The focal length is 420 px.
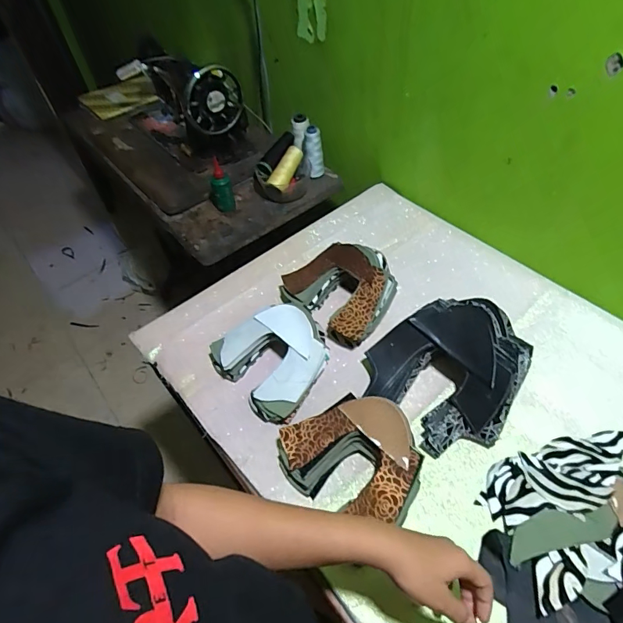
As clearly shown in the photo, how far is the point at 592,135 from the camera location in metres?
0.575

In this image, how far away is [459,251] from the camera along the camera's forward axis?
80.6cm

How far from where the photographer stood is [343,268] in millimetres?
712

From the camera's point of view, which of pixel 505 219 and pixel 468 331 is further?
pixel 505 219

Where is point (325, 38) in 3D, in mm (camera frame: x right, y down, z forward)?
(29, -551, 856)

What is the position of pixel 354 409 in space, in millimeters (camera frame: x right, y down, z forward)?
(56, 128, 555)

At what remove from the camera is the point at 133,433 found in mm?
328

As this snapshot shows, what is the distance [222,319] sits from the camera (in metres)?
0.724

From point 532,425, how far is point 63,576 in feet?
1.882

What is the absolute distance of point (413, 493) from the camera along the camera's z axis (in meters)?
0.542

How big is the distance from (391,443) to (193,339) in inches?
14.40

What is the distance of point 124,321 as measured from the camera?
1662 mm

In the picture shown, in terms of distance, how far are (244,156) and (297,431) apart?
69.8 cm

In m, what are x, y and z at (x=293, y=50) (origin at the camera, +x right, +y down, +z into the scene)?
(-0.040, -0.567, 0.924)

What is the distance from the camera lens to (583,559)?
464 mm

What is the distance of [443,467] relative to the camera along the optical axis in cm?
55.8

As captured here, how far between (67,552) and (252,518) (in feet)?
0.733

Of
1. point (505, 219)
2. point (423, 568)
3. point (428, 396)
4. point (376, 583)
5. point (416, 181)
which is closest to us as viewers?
point (423, 568)

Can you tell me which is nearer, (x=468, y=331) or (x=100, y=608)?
(x=100, y=608)

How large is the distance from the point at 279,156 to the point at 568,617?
0.887 meters

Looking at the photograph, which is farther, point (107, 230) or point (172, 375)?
point (107, 230)

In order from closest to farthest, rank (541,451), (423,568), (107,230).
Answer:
(423,568)
(541,451)
(107,230)

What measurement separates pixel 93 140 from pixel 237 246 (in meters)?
0.531
